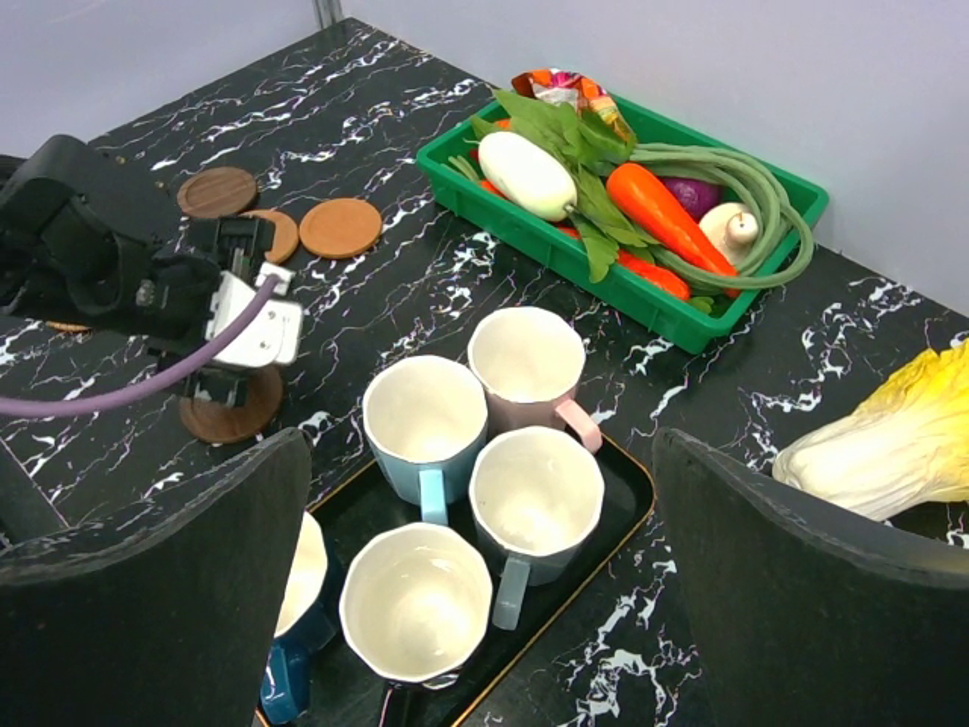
Which direction, right or left from the camera's perspective, does the yellow cabbage at <897, 455> travel if someone pushes it directly away from the light blue cup at <426, 408>?
right
If the pink cup at <526, 355> were turned to face away from the yellow cabbage at <897, 455>, which way would it face in the image, right or left?
left
